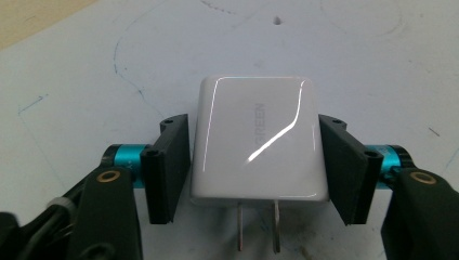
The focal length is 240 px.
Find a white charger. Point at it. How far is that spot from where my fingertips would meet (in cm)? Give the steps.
Where the fingertips would meet: at (249, 145), depth ≈ 11.4 cm
White charger: at (259, 165), depth ≈ 7.8 cm
Ahead = object depth − fingertip depth = 7.8 − 11.4 = -3.6 cm
Right of the fingertips ≈ 0.0 cm
Down from the fingertips ≈ 0.4 cm
Distance = √(ahead² + right² + down²) = √((-3.6)² + 0.0² + 0.4²) = 3.6 cm
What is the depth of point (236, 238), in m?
0.10
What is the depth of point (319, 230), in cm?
9.5
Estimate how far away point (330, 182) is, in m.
0.08
